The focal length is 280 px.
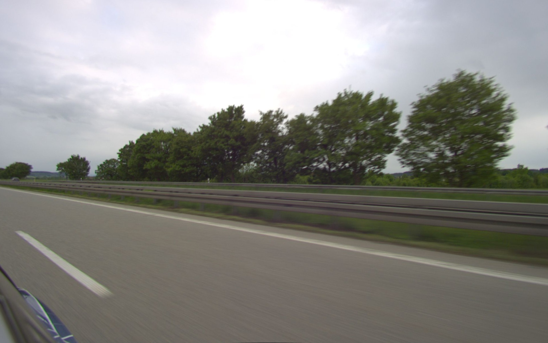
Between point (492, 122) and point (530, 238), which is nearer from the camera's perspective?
point (530, 238)

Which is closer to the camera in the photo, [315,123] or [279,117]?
[315,123]

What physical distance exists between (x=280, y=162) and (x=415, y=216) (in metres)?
32.2

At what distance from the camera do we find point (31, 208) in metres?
13.5

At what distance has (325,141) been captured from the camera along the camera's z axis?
30391 mm

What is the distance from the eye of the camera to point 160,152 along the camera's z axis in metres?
53.4

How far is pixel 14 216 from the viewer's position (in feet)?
35.3

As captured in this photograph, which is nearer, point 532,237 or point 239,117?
point 532,237

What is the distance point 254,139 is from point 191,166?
15928 mm

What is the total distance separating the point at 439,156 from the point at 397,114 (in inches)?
214

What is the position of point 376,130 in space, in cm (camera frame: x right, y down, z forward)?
(990, -358, 2647)

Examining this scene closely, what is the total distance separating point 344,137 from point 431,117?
7195mm

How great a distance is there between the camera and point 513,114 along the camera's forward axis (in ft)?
70.7

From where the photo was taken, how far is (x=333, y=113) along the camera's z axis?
92.8ft

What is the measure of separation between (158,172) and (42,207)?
41946 mm

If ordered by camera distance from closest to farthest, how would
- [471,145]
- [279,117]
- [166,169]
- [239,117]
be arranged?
[471,145], [279,117], [239,117], [166,169]

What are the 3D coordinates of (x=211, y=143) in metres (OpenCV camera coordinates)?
(-8.10, -3.69, 39.96)

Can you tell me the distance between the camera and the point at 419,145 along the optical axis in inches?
972

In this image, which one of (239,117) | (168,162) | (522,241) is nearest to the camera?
(522,241)

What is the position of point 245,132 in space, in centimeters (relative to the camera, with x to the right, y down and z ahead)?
(-336, -505, 3898)

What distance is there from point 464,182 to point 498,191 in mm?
7796

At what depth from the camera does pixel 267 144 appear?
120 ft

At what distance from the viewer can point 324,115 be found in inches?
1169
